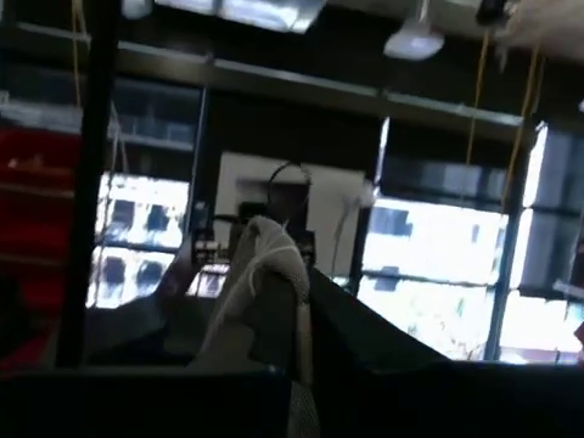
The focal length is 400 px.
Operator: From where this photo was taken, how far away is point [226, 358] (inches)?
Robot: approx. 2.3in
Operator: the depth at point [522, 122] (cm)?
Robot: approx. 364.3cm
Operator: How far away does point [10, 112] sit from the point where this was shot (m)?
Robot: approx. 2.371m
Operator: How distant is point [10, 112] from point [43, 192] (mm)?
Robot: approx. 623mm
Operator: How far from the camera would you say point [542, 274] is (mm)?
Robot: approx. 3793mm
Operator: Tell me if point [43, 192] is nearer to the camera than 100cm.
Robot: nope
